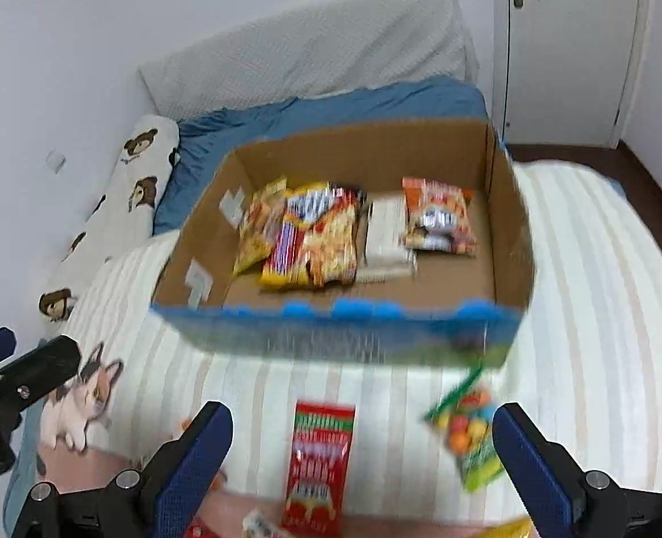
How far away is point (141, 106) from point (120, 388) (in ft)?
5.194

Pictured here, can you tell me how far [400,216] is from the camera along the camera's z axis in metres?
0.392

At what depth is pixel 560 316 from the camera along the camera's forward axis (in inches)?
10.90

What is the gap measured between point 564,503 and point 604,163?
5.745 feet

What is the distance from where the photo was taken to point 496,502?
0.678ft

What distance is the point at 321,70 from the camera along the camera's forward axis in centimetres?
127.0

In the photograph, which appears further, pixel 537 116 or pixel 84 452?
pixel 537 116

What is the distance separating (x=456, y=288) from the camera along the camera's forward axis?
34.0cm

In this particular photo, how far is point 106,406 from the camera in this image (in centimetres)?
35.2

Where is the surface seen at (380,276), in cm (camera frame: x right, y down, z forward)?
(5.3, 0.7, 36.7)

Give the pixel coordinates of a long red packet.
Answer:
(319, 472)

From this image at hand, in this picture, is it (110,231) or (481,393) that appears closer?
(481,393)

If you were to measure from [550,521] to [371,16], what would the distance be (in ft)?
4.685

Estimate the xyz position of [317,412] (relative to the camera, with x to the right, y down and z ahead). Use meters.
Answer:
(-0.013, 0.128, 0.295)

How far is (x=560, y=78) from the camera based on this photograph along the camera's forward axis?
1.043 metres

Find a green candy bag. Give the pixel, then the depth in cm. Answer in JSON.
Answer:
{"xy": [469, 435], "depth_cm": 23.7}

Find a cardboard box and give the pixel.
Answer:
(508, 231)

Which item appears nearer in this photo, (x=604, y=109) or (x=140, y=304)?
(x=140, y=304)

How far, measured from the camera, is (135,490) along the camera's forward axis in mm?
62

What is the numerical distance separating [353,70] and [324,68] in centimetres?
11.8
